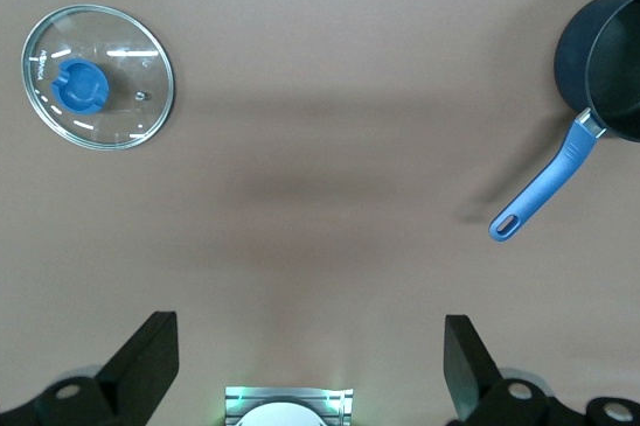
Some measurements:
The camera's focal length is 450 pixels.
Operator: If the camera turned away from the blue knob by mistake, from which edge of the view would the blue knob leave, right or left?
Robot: left
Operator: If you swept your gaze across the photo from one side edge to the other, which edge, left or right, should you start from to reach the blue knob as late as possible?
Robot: right
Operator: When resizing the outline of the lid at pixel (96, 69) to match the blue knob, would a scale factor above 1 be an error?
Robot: yes
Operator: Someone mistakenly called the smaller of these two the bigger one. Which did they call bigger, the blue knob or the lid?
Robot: the blue knob
